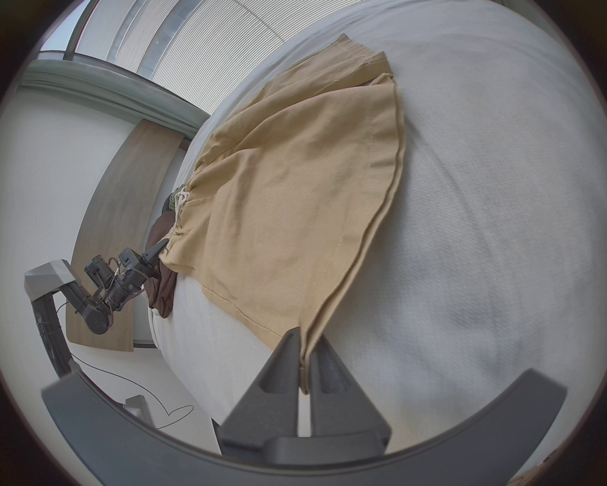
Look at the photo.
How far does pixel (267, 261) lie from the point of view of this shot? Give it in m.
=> approx. 0.137 m
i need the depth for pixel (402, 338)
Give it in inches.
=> approx. 2.8 in
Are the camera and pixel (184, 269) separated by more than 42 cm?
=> no
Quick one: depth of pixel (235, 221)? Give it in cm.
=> approx. 17.4 cm
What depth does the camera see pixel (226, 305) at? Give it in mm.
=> approx. 165 mm
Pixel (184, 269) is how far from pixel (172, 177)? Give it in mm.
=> approx. 1084 mm
